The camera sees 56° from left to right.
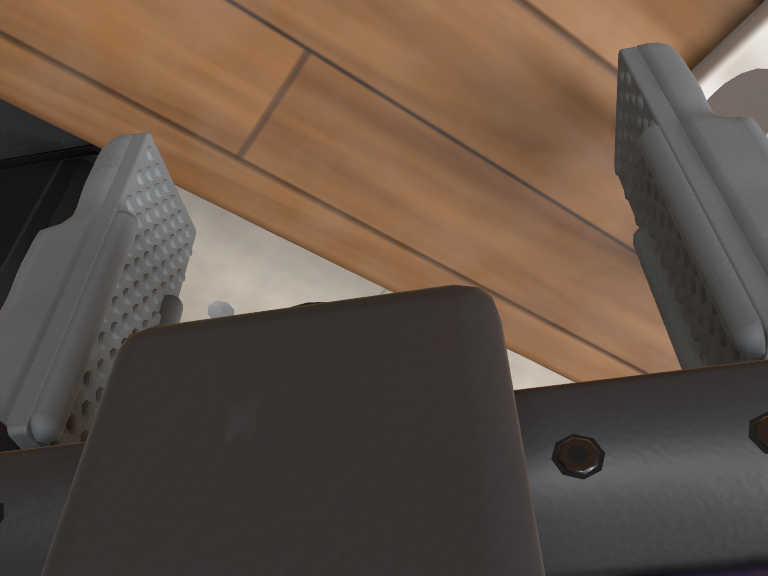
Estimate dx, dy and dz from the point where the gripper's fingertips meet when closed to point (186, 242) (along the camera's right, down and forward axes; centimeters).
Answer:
(-4.5, 2.0, 0.8)

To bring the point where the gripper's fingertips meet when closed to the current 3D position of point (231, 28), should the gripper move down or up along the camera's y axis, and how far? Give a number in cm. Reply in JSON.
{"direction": "up", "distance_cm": 11.6}

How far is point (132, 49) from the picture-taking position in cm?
41.8

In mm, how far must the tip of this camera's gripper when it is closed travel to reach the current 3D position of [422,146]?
316

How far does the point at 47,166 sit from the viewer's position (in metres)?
1.120

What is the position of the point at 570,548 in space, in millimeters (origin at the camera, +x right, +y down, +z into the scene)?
(16, 22, 62)

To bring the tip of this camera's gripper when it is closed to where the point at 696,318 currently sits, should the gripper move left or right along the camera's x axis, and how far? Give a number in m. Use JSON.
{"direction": "right", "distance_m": 0.047}

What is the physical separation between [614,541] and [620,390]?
0.016 meters

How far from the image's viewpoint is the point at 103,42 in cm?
41.5

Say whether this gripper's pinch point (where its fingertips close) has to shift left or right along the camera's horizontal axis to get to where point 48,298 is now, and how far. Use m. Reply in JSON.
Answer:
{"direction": "left", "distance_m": 0.054}

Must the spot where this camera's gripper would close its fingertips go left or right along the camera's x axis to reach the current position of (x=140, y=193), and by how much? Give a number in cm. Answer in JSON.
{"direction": "left", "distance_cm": 4.8}

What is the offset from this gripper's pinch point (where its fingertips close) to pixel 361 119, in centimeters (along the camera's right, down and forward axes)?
(-1.5, -7.4, 29.5)

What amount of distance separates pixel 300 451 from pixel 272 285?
1649mm

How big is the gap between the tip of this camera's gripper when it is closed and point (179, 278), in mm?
52

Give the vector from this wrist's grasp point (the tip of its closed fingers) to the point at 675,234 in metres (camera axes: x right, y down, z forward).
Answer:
(0.046, 0.021, -0.039)

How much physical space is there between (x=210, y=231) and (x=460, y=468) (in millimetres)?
1573

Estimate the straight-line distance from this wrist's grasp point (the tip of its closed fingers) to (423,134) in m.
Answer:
0.311

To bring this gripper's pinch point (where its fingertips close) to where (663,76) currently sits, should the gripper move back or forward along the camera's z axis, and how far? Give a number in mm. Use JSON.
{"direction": "back", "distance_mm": 27}

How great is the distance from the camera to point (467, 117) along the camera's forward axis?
0.450 metres

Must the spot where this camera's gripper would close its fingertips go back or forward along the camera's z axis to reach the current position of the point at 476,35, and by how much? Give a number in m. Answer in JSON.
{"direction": "forward", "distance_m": 0.258}
